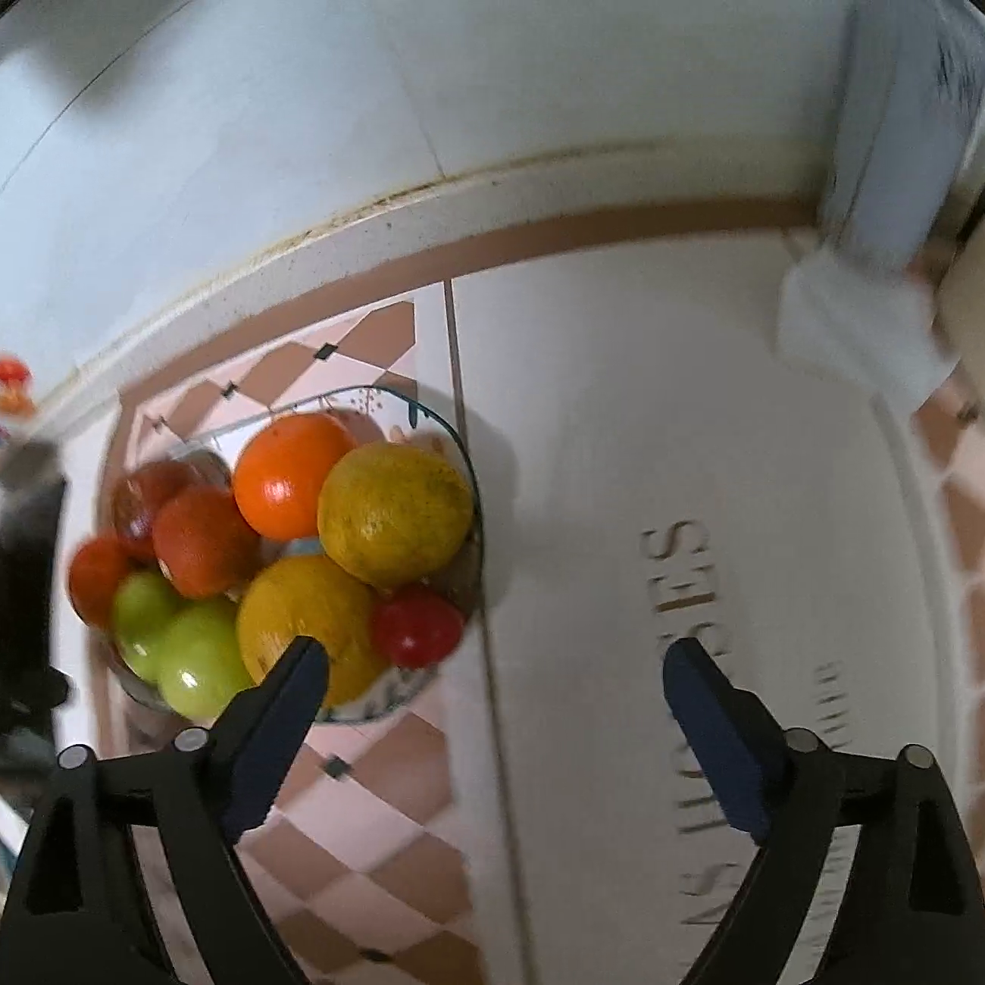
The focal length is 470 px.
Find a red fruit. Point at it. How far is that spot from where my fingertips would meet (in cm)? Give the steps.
Where the fingertips would meet: at (498, 643), depth ≈ 12.9 cm
Red fruit: at (418, 627), depth ≈ 16.0 cm
Forward = object depth - fingertip depth = 16.0 - 12.9 = 3.1 cm
Right of the fingertips ≈ -2.8 cm
Down from the fingertips ≈ 0.3 cm
Straight-line distance = √(forward² + right² + down²) = √(3.1² + (-2.8)² + 0.3²) = 4.2 cm
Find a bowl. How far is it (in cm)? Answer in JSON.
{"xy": [376, 702], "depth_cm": 17.9}
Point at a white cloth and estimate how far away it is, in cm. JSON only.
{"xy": [861, 326], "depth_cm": 18.7}
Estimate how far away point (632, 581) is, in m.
0.195
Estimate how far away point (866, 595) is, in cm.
16.5
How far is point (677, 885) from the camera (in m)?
0.149
